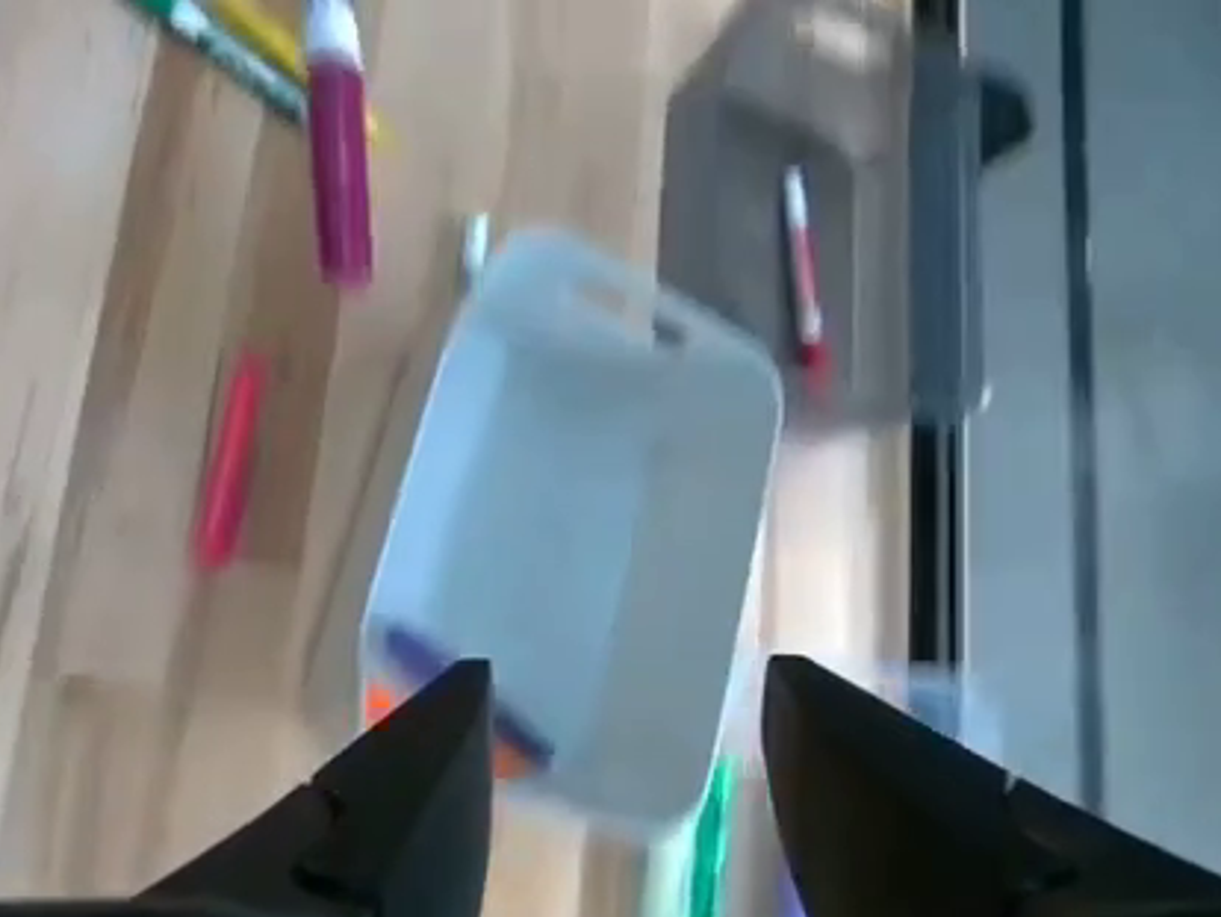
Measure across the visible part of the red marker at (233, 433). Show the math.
True size ≈ 8.8 cm
Edges: (212, 571), (246, 353)
Size in the image = √((246 − 212)² + (571 − 353)²) = 221 px
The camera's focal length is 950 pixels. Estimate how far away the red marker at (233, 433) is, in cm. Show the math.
Depth = focal length × true size ÷ size in the image = 950 × 8.8 ÷ 221 = 37.8 cm
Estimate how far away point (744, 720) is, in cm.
44.9
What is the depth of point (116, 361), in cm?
35.5
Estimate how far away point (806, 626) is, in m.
0.475
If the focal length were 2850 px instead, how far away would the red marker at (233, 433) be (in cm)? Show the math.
Depth = focal length × true size ÷ size in the image = 2850 × 8.8 ÷ 221 = 113.5 cm
